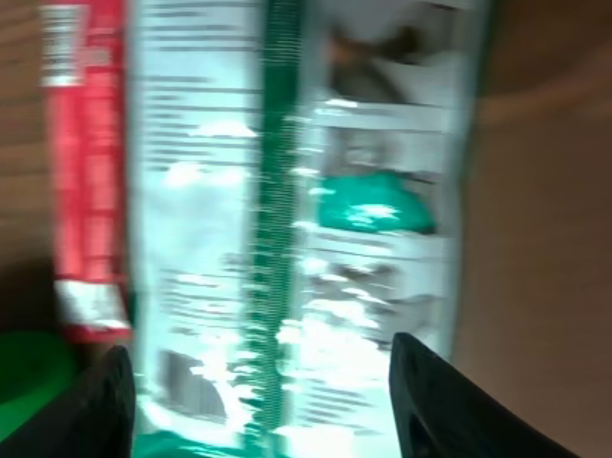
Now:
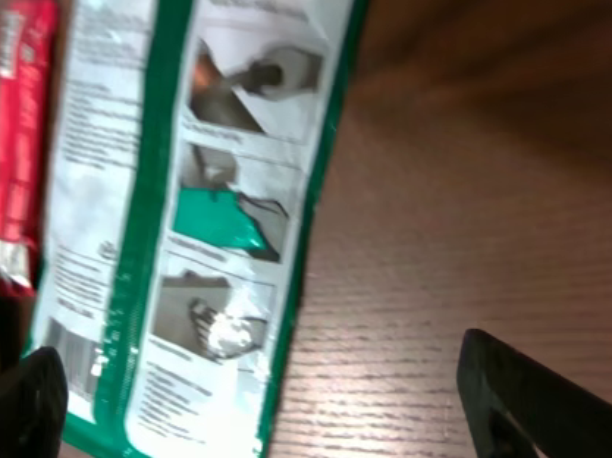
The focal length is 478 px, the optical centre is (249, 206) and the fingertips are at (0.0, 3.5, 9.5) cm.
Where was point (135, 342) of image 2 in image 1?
[286, 353]
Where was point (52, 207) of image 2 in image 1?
[143, 228]
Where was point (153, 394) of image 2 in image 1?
[320, 399]
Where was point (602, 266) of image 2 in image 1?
out of view
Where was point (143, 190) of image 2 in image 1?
[271, 187]
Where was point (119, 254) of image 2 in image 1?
[248, 264]
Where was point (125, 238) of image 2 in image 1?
[254, 245]
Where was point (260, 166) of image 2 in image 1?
[412, 139]
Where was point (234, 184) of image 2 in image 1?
[385, 162]
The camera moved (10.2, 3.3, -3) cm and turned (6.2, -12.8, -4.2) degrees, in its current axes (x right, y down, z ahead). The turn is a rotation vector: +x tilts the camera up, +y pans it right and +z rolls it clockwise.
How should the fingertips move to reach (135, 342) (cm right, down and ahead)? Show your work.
Match in image 1: (286, 353)
Lens distortion: small
Corrected for the turn = (286, 353) rotated by (-6.2, 12.8, 4.2) degrees = (387, 426)
Disparity in x = 387 − 135 = 252 px
Pixels from centre = 387 − 249 = 138 px
Depth = (focal length × move right − pixels from centre × move ahead) ÷ disparity = (478 × 10.2 − 138 × (-3)) ÷ 252 = (4875.6 − (-414)) ÷ 252 = 5289.6 ÷ 252 = 21.0 cm
Right of the camera = (x − centre x) × depth ÷ focal length = (135 − 249) × 21.0 ÷ 478 = -5.0 cm
Down from the camera = (y − centre y) × depth ÷ focal length = (342 − 206) × 21.0 ÷ 478 = 6.0 cm
From the fingertips = (right, down, depth) − fingertips = (-5.0, 6.0, 21.0) − (0.0, 3.5, 9.5) = (-5.0, 2.5, 11.5) cm
Is that point where the fingertips would close? no
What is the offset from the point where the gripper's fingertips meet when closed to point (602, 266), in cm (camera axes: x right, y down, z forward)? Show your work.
Match in image 1: out of view, so can't triangulate
Estimated depth ≈ 15.7 cm
Right of the camera ≈ 11.8 cm
Down from the camera ≈ 2.0 cm
From the fingertips = (right, down, depth) − fingertips = (11.8, 2.0, 15.7) − (0.0, 3.5, 9.5) = (11.8, -1.5, 6.2) cm
Is that point where the fingertips would close? no
